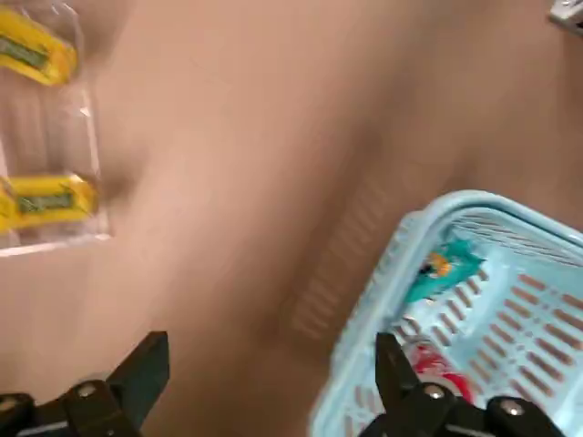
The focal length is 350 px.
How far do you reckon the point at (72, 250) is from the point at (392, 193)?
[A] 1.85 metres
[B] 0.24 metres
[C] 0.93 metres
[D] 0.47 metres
D
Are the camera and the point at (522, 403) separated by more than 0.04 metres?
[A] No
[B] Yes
B
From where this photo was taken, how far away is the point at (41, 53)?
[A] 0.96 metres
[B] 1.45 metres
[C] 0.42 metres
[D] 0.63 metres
C
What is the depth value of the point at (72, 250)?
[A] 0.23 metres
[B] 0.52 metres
B
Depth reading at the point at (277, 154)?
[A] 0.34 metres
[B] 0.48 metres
B
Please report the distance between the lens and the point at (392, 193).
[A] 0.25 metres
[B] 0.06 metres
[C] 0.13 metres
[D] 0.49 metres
D
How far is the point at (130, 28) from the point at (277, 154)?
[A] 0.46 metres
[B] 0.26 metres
B
